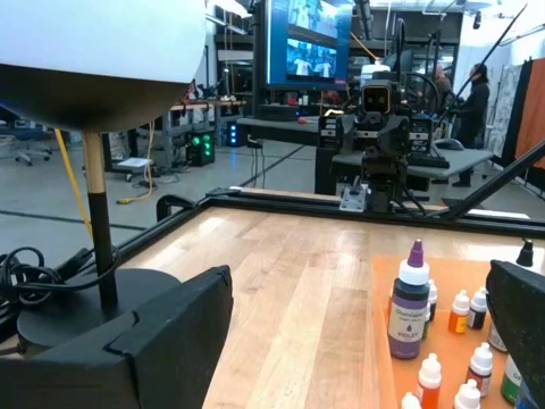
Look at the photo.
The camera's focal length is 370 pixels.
the white cap at column 483, row 352 along-axis offset from the fingertips = 16 centimeters.
the white cap at column 483, row 352 left or right of hand = Right.
the purple bottle at column 409, row 299 sideways distance from gripper = Right: 7 centimeters.
the purple bottle at column 409, row 299 ahead of fingertips along the approach axis = 20 centimeters.
